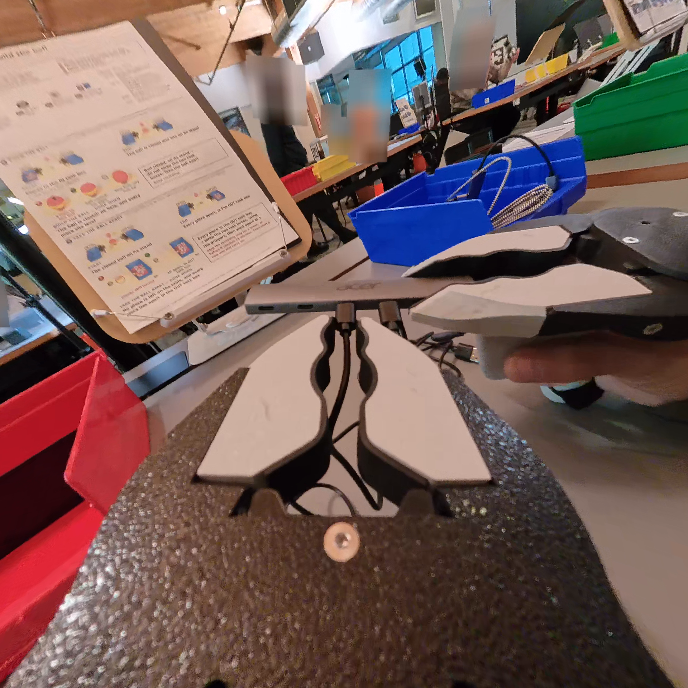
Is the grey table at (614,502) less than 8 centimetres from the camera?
no

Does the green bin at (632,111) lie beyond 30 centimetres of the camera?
yes

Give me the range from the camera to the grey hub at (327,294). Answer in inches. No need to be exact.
The depth is 6 inches.

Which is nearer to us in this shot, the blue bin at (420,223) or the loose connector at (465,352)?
The loose connector.

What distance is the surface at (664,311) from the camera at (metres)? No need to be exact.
Depth: 0.11 metres.

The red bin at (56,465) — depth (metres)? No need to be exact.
The depth is 0.28 metres.

